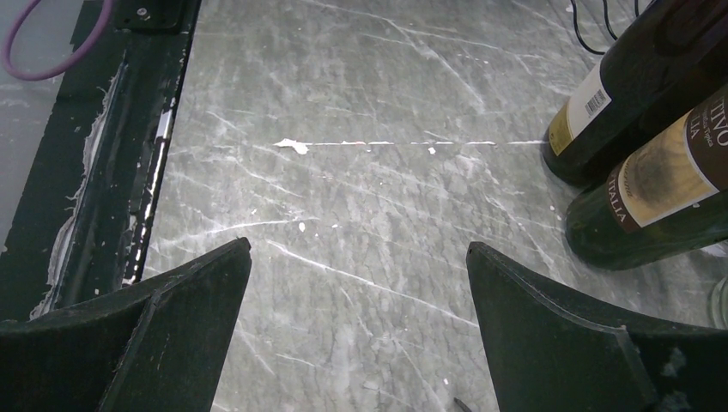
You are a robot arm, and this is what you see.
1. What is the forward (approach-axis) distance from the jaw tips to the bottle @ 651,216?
That'd be 2.4 in.
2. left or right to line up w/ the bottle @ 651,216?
Right for the bottle @ 651,216.
